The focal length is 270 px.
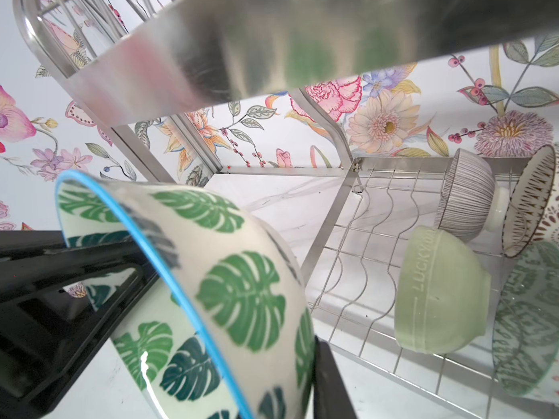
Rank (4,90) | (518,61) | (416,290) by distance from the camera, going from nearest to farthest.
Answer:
(416,290)
(518,61)
(4,90)

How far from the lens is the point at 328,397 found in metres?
0.067

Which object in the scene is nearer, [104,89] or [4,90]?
[104,89]

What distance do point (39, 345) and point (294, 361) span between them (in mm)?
119

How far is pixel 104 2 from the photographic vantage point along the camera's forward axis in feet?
1.890

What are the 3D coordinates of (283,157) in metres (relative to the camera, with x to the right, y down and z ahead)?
(0.013, -0.126, 0.684)

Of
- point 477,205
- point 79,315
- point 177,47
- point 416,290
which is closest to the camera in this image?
point 177,47

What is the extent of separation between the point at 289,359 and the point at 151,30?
10.2cm

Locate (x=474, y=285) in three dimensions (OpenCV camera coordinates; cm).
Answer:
(16.1, 5.9, 21.5)

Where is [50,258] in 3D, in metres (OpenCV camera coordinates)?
(-0.090, 0.018, 0.111)

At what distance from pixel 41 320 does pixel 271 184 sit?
1.784ft

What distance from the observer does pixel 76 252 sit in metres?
0.116

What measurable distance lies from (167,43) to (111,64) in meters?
0.043

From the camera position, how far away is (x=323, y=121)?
0.383 m

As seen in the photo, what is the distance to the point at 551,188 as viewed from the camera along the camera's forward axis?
0.726 ft

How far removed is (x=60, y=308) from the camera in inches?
5.45

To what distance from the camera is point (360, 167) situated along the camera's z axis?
1.545 ft

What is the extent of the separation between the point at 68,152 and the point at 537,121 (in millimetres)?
858

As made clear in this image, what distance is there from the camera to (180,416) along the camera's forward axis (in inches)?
4.99

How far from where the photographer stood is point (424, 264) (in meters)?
0.221

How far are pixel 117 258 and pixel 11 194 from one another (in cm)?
61.8

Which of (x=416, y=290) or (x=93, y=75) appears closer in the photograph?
(x=93, y=75)

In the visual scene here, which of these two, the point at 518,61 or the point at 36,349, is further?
the point at 518,61
